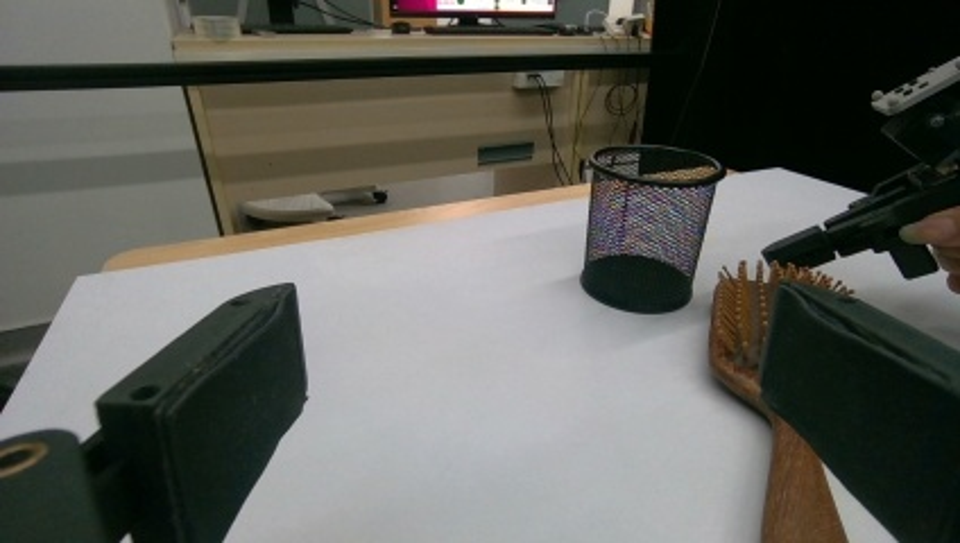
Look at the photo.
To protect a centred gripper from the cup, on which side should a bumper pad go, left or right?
right
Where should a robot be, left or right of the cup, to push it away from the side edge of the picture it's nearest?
right
